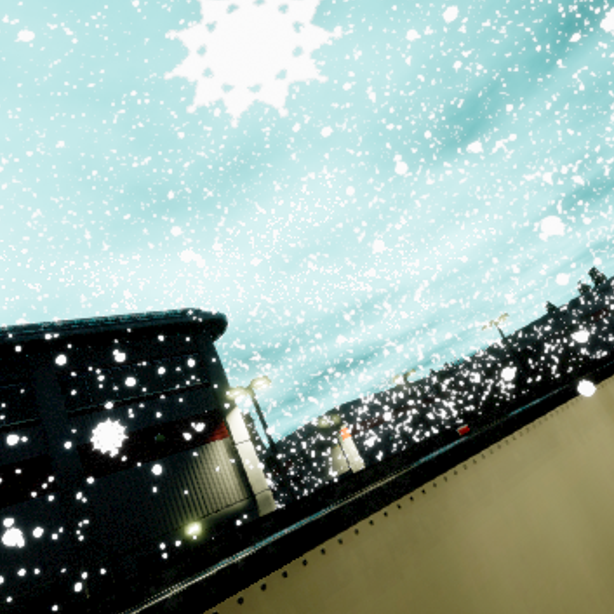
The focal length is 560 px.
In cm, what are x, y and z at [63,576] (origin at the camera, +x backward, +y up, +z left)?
(-2075, -951, 853)

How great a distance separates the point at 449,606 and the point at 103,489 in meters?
22.8

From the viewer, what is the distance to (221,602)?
226cm

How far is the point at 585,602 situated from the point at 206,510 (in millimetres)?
23596

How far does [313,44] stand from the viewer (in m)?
0.43

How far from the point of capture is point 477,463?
3654mm

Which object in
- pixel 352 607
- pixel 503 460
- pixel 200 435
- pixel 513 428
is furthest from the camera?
pixel 200 435

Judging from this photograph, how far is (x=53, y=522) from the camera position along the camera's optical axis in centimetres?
2162

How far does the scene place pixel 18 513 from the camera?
2111cm

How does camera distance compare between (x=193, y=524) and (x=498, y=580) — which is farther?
(x=193, y=524)

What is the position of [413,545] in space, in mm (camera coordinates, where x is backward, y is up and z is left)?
(-2982, -1263, -578)

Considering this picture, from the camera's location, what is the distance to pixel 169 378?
27.6 m

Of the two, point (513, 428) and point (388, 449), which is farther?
point (388, 449)

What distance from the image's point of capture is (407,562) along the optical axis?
2905mm

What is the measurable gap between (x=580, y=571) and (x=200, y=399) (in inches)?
995

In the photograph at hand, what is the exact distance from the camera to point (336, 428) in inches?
2380

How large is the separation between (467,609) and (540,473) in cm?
141

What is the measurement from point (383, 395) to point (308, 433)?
968 cm

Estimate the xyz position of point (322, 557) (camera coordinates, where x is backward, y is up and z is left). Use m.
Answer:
(-2.62, -1.15, -0.08)

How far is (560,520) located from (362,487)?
1.83 metres

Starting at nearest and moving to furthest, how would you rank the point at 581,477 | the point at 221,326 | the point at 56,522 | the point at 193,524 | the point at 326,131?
the point at 581,477 → the point at 326,131 → the point at 56,522 → the point at 193,524 → the point at 221,326

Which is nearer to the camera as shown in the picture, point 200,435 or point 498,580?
point 498,580

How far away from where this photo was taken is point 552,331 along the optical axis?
6431cm
